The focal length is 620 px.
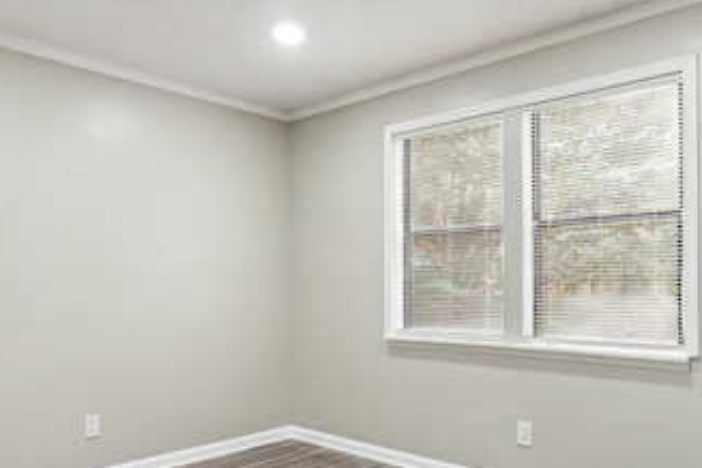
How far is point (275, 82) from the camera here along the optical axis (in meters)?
4.37

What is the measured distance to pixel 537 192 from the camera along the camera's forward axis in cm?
363

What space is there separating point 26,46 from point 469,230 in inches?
110

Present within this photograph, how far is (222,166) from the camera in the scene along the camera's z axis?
4.61 meters

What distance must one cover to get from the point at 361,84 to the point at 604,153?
70.3 inches

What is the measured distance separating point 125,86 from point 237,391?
2229 millimetres

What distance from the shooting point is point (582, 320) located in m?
3.35

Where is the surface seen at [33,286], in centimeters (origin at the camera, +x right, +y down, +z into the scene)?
(-182, 32, 358)

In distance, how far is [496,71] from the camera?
3837mm

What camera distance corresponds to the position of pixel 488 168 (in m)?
3.89

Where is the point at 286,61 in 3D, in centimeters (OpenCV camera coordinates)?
(-39, -105, 398)

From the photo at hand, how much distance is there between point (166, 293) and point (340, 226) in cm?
134

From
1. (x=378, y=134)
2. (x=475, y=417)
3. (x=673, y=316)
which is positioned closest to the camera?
(x=673, y=316)

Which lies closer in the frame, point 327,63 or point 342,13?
point 342,13

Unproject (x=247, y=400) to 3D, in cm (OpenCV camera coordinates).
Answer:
(-78, 128, 460)

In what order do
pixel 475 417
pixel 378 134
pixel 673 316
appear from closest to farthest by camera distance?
1. pixel 673 316
2. pixel 475 417
3. pixel 378 134

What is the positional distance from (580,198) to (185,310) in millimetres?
2669

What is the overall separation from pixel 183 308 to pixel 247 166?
3.94 feet

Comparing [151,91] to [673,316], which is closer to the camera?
[673,316]

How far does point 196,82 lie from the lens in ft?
14.4

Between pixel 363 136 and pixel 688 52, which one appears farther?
pixel 363 136

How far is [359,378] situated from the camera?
4415 mm

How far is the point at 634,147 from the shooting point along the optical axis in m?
3.26
